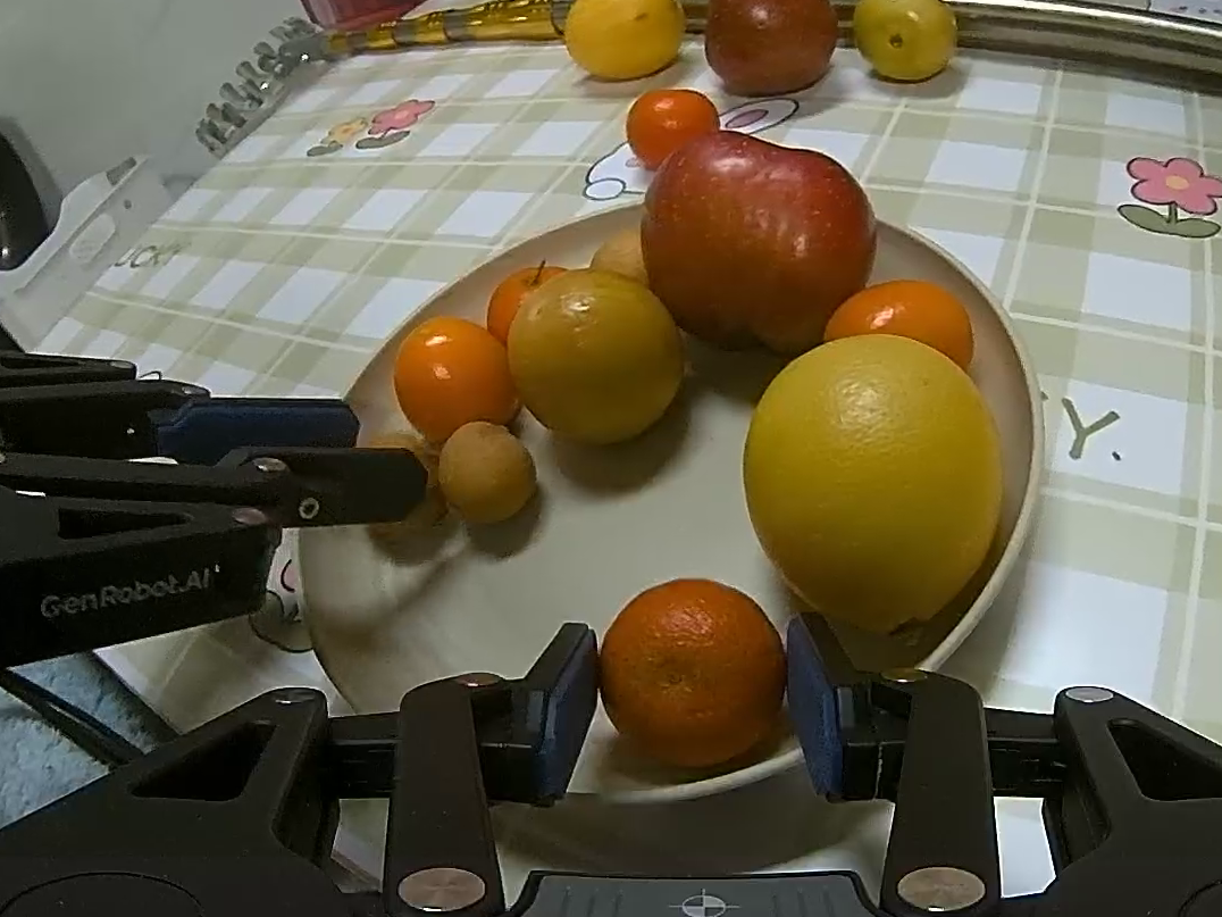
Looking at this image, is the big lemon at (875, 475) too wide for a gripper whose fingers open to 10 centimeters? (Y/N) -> N.
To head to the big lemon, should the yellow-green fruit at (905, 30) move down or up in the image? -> Down.
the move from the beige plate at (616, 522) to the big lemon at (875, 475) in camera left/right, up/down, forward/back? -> Right by 5.5 centimeters; up by 1.4 centimeters; back by 6.4 centimeters.
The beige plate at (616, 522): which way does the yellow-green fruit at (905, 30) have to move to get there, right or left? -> Left.
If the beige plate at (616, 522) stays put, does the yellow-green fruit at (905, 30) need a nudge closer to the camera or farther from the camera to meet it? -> Closer.
